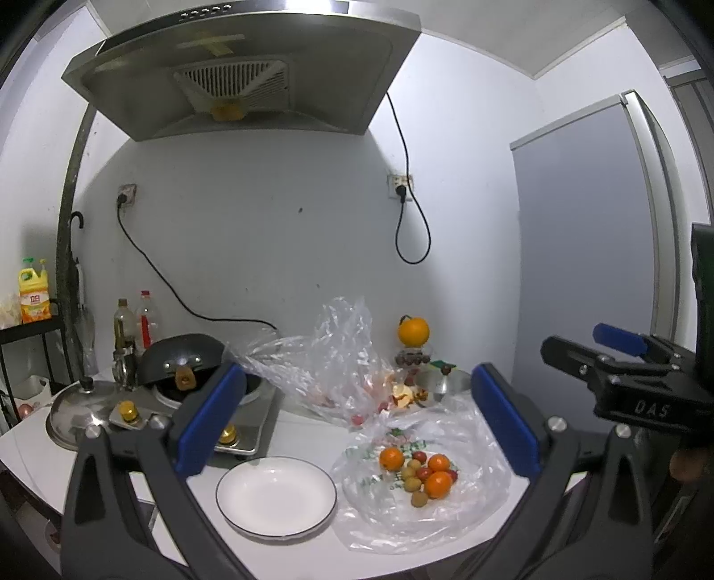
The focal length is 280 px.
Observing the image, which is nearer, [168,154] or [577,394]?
[577,394]

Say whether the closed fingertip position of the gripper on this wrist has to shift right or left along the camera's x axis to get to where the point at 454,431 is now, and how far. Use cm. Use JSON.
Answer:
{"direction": "right", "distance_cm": 20.0}

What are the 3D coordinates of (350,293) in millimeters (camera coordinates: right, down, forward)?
(-14, 17, 874)

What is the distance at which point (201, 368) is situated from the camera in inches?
20.88

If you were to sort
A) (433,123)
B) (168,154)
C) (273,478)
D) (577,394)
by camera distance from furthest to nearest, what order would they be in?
(433,123), (168,154), (577,394), (273,478)

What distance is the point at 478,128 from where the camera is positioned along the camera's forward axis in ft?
3.112

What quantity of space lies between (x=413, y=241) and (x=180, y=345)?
774 millimetres

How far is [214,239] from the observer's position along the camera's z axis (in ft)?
2.562

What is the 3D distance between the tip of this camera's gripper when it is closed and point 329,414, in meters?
0.515

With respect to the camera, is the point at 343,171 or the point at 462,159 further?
the point at 462,159

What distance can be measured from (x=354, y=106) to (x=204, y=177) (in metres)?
0.535

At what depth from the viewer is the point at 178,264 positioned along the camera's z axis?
0.757 m

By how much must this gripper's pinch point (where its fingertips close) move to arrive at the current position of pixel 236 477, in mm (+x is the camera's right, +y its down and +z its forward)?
(-188, 264, 194)

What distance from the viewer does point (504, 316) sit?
100.1 cm

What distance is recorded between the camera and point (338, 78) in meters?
0.557

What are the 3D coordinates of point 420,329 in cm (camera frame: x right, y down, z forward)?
(19.1, 12.2, 78.5)

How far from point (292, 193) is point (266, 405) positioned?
63.3 cm

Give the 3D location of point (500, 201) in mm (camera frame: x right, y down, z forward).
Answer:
(603, -357, 978)

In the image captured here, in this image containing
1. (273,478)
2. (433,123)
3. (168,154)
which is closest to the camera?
(273,478)

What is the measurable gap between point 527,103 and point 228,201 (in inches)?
61.29

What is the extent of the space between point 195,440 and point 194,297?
845 mm

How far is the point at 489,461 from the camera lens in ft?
1.166

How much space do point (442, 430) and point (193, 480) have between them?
484 mm

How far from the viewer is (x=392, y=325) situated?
0.905 m

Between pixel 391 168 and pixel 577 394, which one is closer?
pixel 577 394

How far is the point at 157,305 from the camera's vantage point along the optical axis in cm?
74.0

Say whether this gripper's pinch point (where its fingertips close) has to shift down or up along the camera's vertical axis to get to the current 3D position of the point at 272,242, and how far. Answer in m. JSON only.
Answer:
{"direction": "up", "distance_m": 0.176}
